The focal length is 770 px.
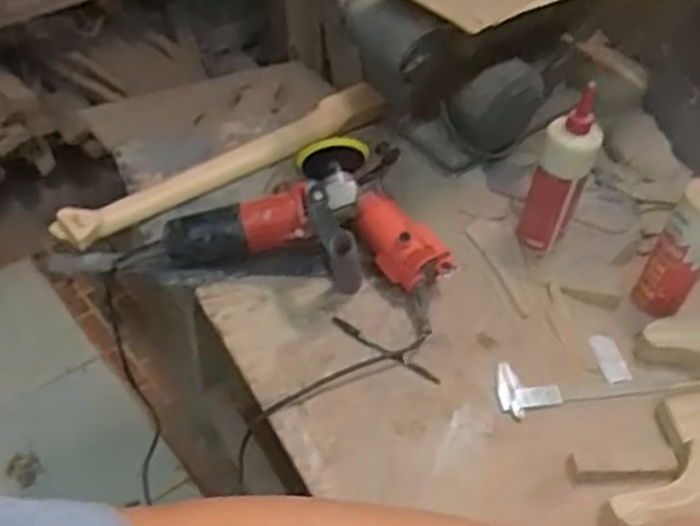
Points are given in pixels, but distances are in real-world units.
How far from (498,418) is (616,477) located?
14.5 cm

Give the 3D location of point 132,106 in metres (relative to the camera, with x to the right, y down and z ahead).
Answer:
(-0.480, -0.331, 1.771)

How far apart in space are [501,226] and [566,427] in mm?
331

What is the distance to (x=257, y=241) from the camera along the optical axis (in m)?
0.947

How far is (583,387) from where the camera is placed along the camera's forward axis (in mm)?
904

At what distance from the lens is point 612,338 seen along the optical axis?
3.149 feet

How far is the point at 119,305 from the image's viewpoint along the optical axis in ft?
5.878

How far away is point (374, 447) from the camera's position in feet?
2.813

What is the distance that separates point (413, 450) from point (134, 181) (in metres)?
0.539

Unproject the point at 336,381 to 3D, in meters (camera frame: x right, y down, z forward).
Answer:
(-0.015, 0.141, 0.880)

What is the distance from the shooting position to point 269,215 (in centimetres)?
93.5

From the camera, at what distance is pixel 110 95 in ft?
5.899

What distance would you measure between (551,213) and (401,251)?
0.210m

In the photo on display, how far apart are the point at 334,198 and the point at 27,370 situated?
3.379 feet

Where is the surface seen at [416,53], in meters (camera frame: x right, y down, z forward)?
(0.077, -0.233, 0.937)

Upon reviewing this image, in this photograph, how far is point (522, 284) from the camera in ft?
3.360

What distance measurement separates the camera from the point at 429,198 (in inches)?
43.85
